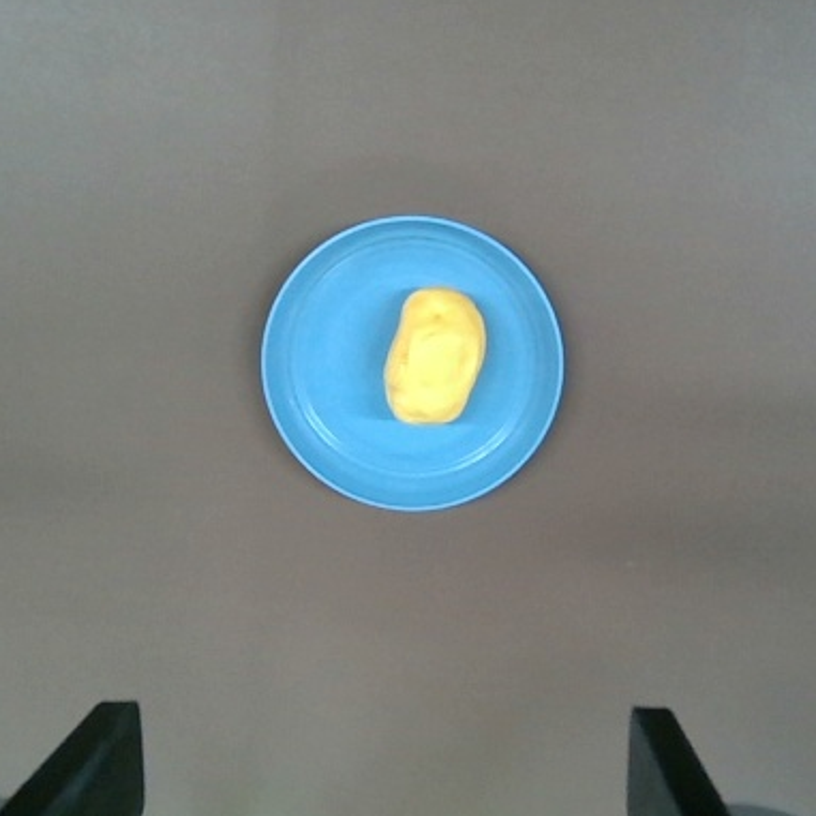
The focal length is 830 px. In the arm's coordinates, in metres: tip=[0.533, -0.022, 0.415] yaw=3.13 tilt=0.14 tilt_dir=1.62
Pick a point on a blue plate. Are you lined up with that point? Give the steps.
Blue plate: at (337, 311)
Where the gripper would land: (419, 370)
Offset right in the picture ≈ -0.054 m
Offset up in the picture ≈ 0.031 m
Picture right, in the arm's axes = (cos(yaw), sin(yaw)) = (cos(3.13), sin(3.13)) = (-1.000, 0.012)
Picture up, in the arm's axes = (-sin(yaw), cos(yaw)) = (-0.012, -1.000)
Move = offset right × picture right + offset up × picture up = -0.054 × (-1.000, 0.012) + 0.031 × (-0.012, -1.000) = (0.054, -0.032) m
Target = tip + move = (0.533, -0.022) + (0.054, -0.032) = (0.587, -0.054) m
Length of the move = √(0.054² + (-0.032)²) = 0.063 m
Lined up (within 0.02 m)? 0.063 ≥ 0.02, so no
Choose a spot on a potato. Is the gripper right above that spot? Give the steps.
Potato: at (435, 354)
Where the gripper would land: (419, 370)
Offset right in the picture ≈ 0.011 m
Offset up in the picture ≈ 0.010 m
Picture right, in the arm's axes = (cos(yaw), sin(yaw)) = (cos(3.13), sin(3.13)) = (-1.000, 0.012)
Picture up, in the arm's axes = (-sin(yaw), cos(yaw)) = (-0.012, -1.000)
Move = offset right × picture right + offset up × picture up = 0.011 × (-1.000, 0.012) + 0.010 × (-0.012, -1.000) = (-0.011, -0.010) m
Target = tip + move = (0.533, -0.022) + (-0.011, -0.010) = (0.522, -0.032) m
Length of the move = √((-0.011)² + (-0.010)²) = 0.015 m
Lined up (within 0.02 m)? 0.015 < 0.02, so yes
